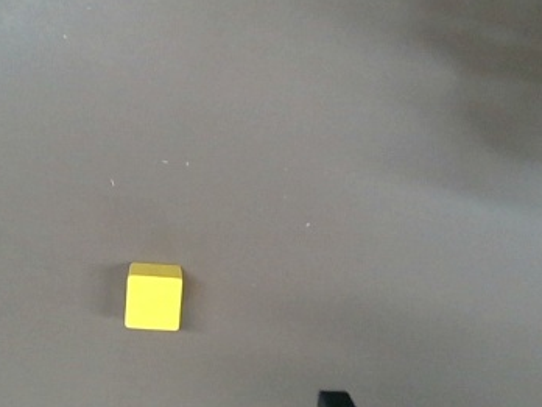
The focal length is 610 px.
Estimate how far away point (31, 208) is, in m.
0.582
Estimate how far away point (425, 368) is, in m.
0.603
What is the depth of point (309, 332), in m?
0.598
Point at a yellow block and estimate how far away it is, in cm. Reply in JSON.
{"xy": [153, 284], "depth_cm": 54.8}
